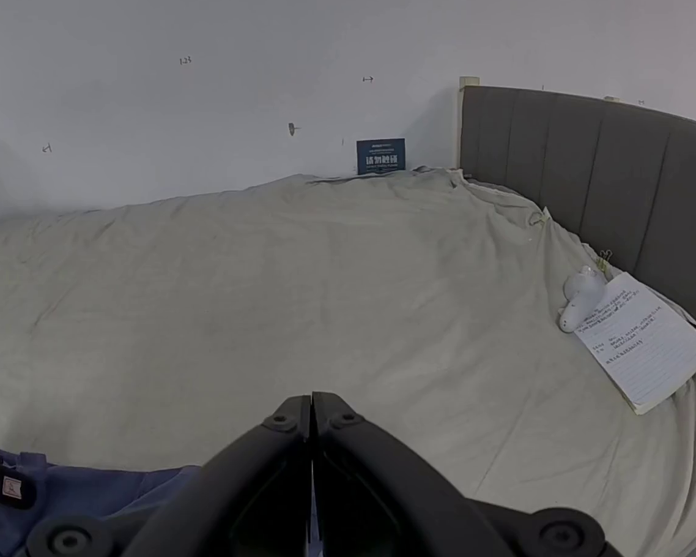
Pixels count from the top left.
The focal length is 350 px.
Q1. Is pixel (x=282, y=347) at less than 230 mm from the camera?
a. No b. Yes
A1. a

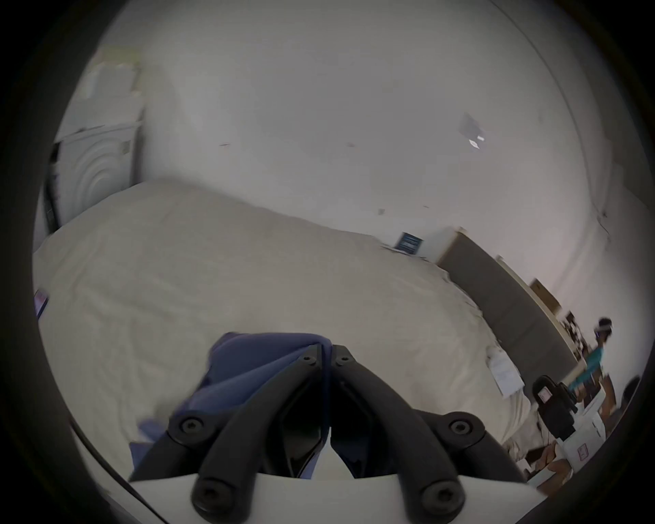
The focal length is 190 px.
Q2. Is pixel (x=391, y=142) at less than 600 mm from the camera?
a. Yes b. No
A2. b

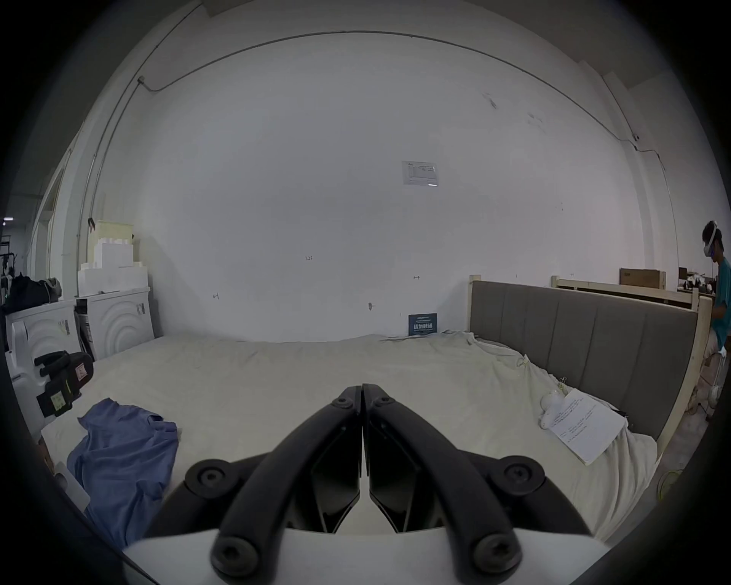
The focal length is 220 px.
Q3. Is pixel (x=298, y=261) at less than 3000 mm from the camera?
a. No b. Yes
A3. b

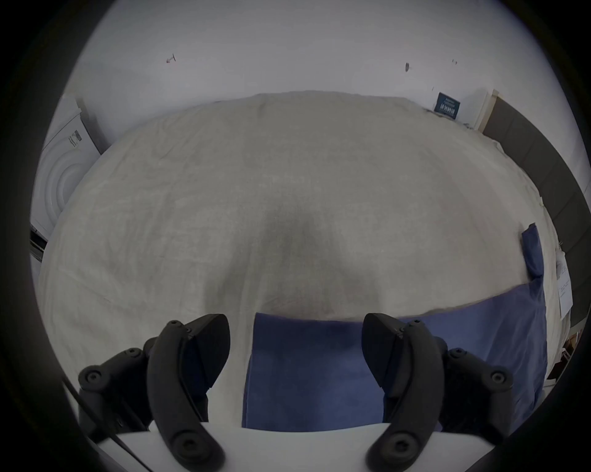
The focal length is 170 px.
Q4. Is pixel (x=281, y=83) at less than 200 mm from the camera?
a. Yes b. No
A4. b

